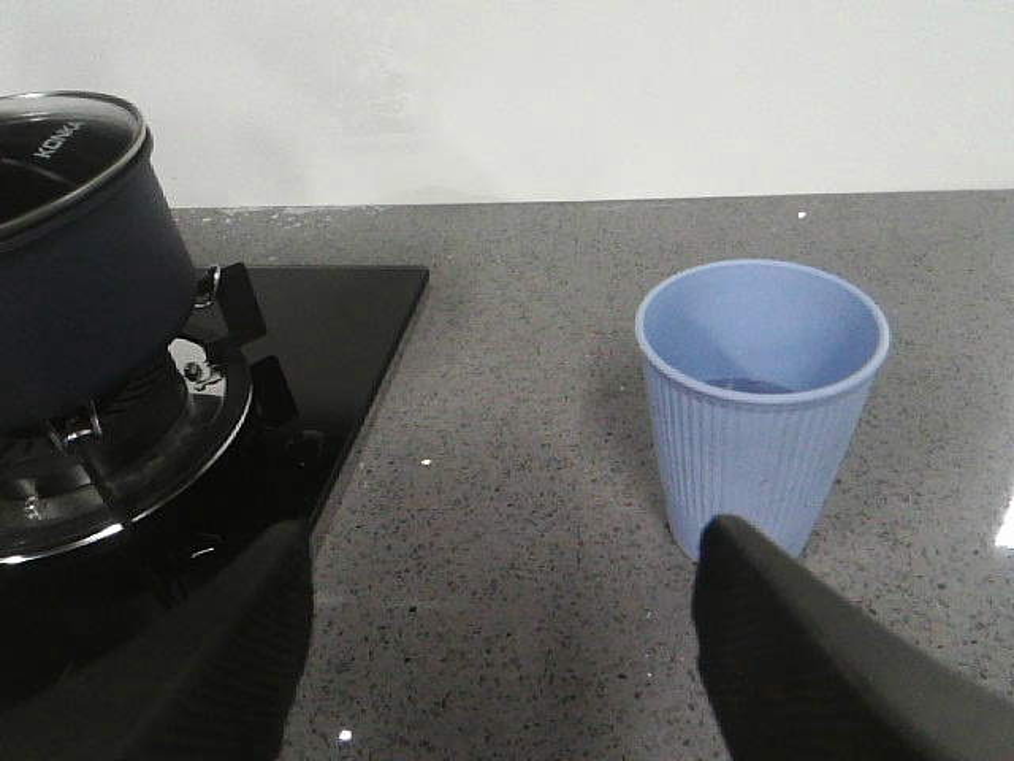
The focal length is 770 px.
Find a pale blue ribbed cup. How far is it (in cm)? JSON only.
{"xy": [766, 352], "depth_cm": 30.5}
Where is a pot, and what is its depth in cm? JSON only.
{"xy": [97, 268], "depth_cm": 31.8}
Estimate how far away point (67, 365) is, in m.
0.320
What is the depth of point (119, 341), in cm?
33.5
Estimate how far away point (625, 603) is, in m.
0.310
